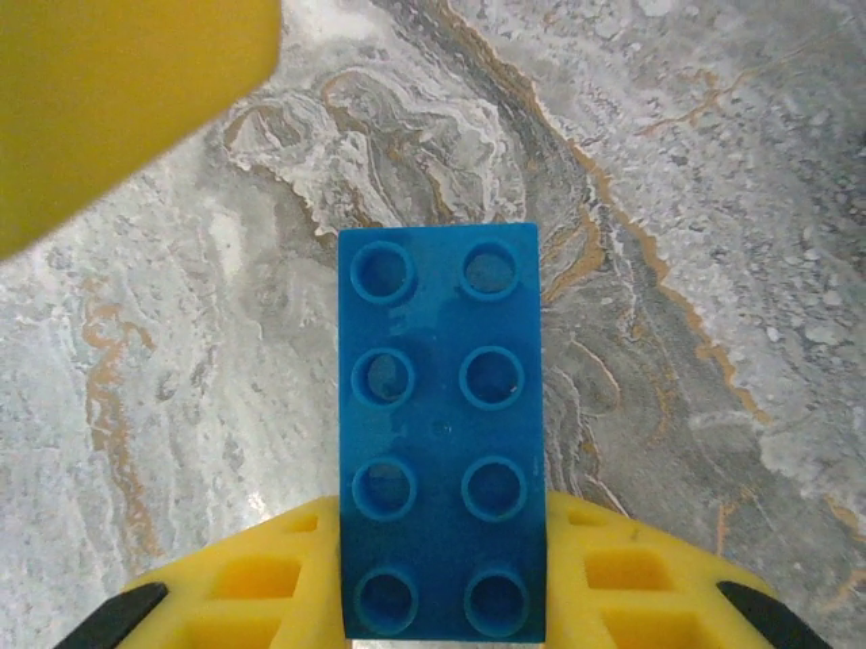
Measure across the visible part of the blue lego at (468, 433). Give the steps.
Actual size ≈ 3.0 cm
Edges: (339, 437), (541, 432)
Apparent size = √((541 - 339)² + (437 - 432)²) = 202 px
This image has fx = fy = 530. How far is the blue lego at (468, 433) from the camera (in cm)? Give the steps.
Depth = focal length × actual size / apparent size = 530 × 3.0 / 202 = 7.9 cm
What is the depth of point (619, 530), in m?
0.076
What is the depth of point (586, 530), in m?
0.076
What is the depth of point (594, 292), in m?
0.114
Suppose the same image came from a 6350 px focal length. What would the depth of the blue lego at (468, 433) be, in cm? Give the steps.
Depth = focal length × actual size / apparent size = 6350 × 3.0 / 202 = 94.3 cm
